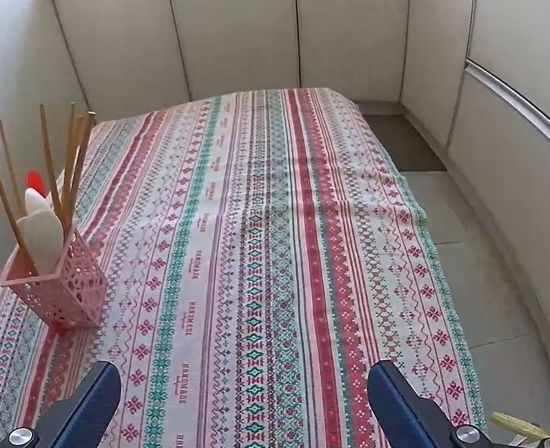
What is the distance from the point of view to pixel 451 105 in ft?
2.909

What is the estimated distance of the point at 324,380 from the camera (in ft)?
0.947

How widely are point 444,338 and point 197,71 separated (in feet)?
3.720

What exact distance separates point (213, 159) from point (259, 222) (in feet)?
0.603

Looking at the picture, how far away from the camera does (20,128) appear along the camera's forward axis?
0.715m

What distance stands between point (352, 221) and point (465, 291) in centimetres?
49.2

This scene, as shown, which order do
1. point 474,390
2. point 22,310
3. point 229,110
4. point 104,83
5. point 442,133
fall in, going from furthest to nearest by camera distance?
point 104,83, point 442,133, point 229,110, point 22,310, point 474,390

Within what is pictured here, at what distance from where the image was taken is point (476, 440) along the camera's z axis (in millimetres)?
61

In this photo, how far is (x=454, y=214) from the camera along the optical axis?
91.3 cm

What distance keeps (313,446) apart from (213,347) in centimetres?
13.8

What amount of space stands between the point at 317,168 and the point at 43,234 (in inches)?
15.34

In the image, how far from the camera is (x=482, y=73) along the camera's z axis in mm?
700

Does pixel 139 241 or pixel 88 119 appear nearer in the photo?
pixel 88 119

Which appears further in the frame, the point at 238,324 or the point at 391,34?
the point at 391,34

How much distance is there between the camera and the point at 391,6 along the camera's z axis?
97.7cm

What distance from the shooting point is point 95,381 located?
0.085 metres

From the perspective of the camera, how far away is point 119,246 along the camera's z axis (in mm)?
418

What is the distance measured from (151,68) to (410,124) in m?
1.019

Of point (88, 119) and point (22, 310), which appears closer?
point (88, 119)

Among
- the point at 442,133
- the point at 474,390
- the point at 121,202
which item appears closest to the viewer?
the point at 474,390

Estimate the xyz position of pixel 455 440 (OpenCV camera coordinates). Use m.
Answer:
(0.047, 0.051, 0.063)

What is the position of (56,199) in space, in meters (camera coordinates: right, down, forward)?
(-0.215, -0.032, 0.287)

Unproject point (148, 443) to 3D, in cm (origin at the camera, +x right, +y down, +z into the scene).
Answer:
(-11.3, 19.5, 24.3)
